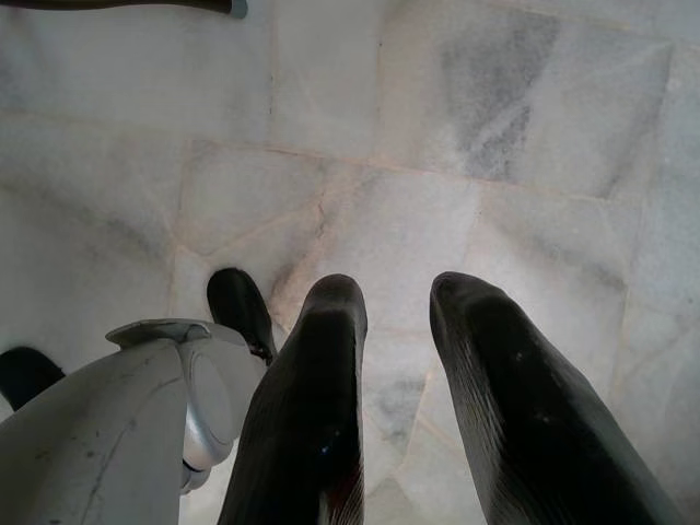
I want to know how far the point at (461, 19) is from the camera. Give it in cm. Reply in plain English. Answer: From the viewpoint of this photo, the point at (461, 19) is 65.1 cm away.
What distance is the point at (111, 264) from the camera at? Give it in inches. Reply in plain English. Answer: The distance from the camera to the point at (111, 264) is 24.7 in.
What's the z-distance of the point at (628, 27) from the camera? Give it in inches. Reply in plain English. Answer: Along the camera's viewing axis, the point at (628, 27) is 26.6 in out.
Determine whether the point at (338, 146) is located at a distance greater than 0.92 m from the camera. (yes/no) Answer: No.
